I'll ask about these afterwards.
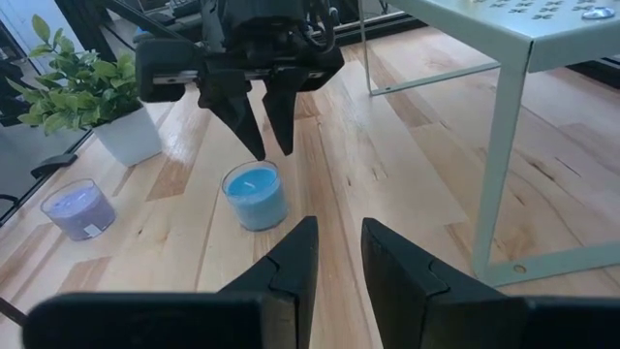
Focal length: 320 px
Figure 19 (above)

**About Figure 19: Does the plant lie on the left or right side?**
Left.

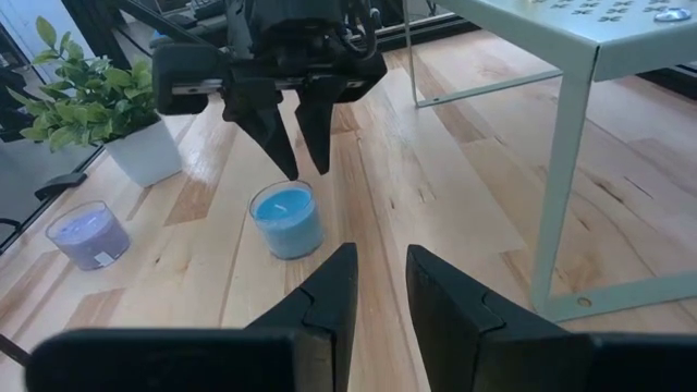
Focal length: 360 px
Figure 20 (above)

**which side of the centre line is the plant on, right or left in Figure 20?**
Left.

